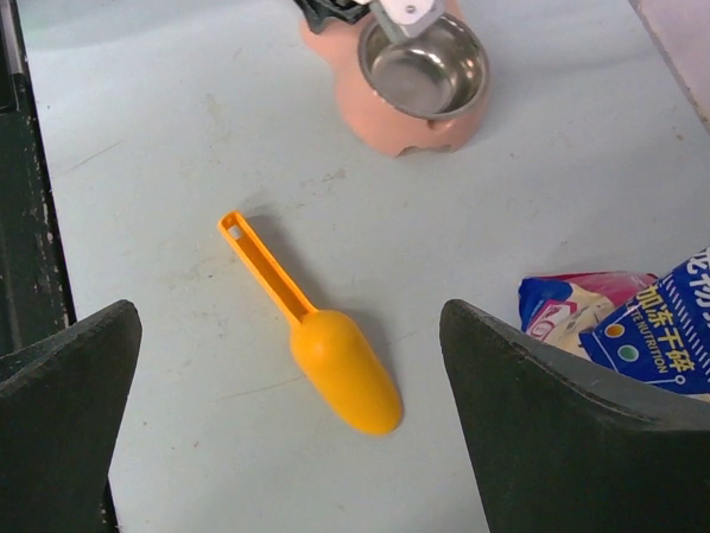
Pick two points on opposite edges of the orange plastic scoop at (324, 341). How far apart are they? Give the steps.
True size ≈ 23.3 cm
Opposite edges: (231, 211), (390, 432)
Apparent size = √((390 - 231)² + (432 - 211)²) = 272 px
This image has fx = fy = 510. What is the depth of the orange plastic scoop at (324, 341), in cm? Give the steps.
Distance from the camera = focal length · true size / apparent size = 510 · 23.3 / 272 = 43.7 cm
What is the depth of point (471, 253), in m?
0.495
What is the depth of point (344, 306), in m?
0.464
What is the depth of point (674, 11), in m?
0.604
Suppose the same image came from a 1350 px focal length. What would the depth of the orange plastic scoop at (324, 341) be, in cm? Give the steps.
Distance from the camera = focal length · true size / apparent size = 1350 · 23.3 / 272 = 115.6 cm
